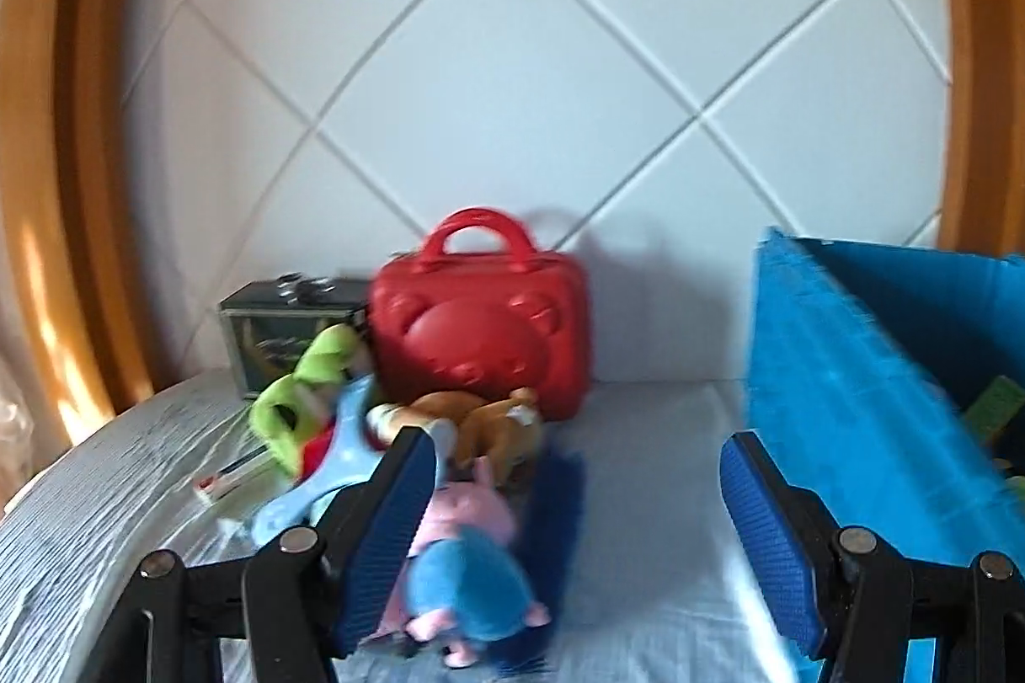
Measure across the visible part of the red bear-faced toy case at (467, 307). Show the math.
True span ≈ 27.8 cm
Edge pixels: (369, 295), (587, 322)
Apparent span = √((587 - 369)² + (322 - 295)²) = 220 px
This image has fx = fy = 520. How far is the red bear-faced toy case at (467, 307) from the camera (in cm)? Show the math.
Distance = focal length × true span / apparent span = 520 × 27.8 / 220 = 65.7 cm
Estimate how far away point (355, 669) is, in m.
0.330
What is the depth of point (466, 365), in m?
0.621
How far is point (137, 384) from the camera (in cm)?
72.3
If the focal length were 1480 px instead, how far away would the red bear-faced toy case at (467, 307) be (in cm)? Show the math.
Distance = focal length × true span / apparent span = 1480 × 27.8 / 220 = 187.0 cm
